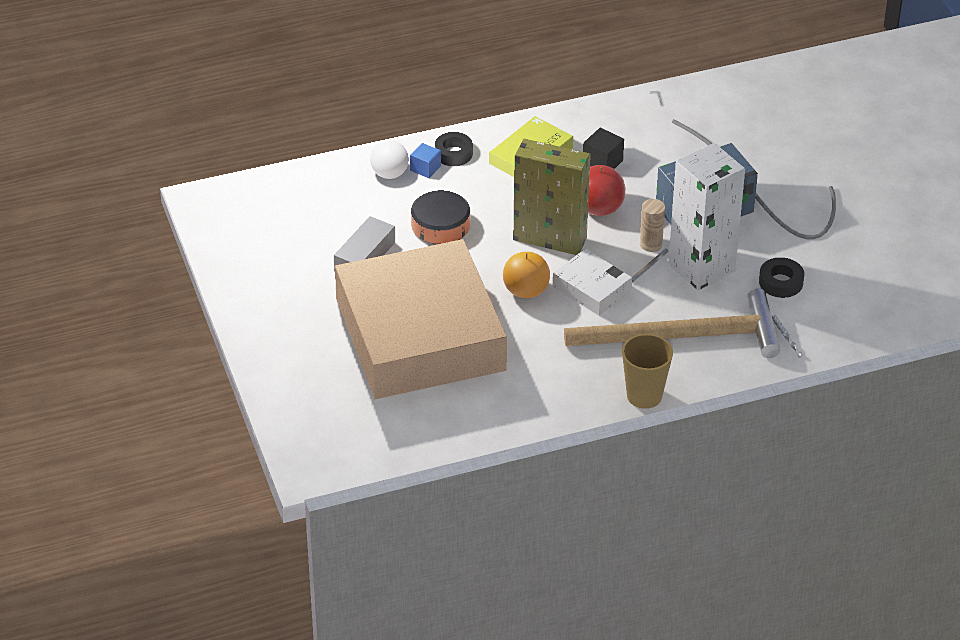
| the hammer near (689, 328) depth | 3.6 m |
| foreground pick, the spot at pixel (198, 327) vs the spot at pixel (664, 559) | the spot at pixel (664, 559) |
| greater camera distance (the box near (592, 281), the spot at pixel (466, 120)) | the spot at pixel (466, 120) |
